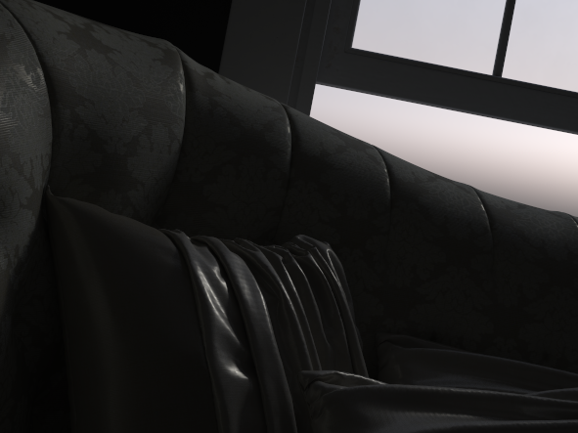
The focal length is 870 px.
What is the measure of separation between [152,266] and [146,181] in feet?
0.77

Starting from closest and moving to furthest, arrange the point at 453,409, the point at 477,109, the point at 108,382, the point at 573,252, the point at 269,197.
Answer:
the point at 108,382 < the point at 453,409 < the point at 269,197 < the point at 573,252 < the point at 477,109

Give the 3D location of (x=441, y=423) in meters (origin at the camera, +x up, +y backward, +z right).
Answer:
(-0.27, -1.13, 0.20)

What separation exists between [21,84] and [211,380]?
471 millimetres

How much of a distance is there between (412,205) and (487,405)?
49 centimetres

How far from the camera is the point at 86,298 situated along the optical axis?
1.17m

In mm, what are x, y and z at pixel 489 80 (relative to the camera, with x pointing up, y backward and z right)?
(352, -2222, 519)

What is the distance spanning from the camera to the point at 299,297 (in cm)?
134

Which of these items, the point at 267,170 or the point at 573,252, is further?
the point at 573,252

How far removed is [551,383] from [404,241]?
0.35 metres

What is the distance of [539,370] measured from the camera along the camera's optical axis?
4.86 feet

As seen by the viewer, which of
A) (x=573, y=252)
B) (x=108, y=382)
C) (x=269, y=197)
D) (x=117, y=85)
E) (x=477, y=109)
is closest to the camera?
(x=108, y=382)

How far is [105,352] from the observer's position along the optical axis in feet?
3.71

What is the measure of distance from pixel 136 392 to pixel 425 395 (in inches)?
15.0

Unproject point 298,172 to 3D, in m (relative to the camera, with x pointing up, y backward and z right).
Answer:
(0.08, -1.56, 0.02)

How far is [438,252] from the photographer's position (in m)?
1.59

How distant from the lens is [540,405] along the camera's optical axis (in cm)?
125

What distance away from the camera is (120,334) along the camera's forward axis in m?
1.13

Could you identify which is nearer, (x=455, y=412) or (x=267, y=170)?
(x=455, y=412)

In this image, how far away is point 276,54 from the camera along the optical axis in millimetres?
2109

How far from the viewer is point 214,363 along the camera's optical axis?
1.13 metres

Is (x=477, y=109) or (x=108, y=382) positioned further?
(x=477, y=109)

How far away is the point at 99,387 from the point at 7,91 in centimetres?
40
